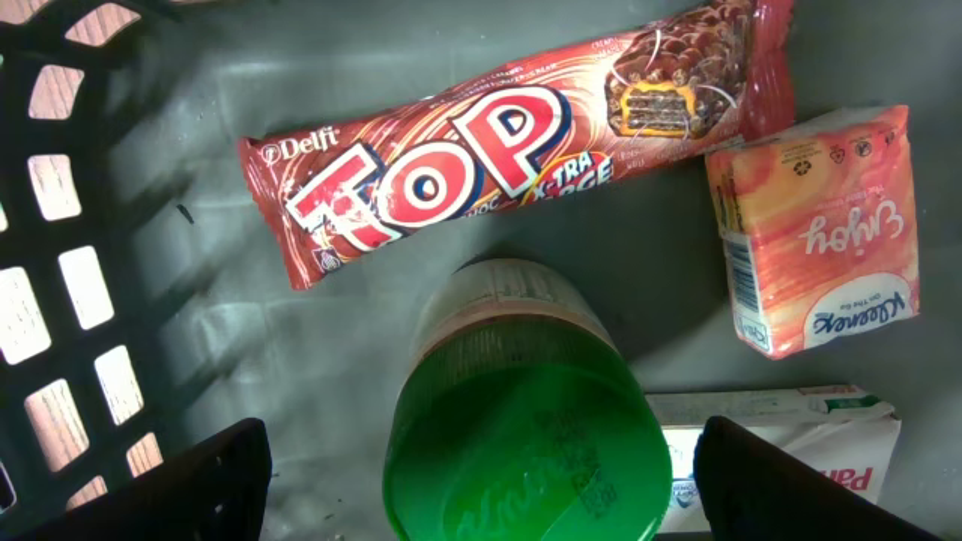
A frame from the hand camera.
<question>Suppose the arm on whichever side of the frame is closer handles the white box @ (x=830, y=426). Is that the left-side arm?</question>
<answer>no</answer>
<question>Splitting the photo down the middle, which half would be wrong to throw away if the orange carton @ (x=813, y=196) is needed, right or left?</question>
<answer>right</answer>
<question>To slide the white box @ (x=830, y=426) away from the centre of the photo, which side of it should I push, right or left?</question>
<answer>left</answer>
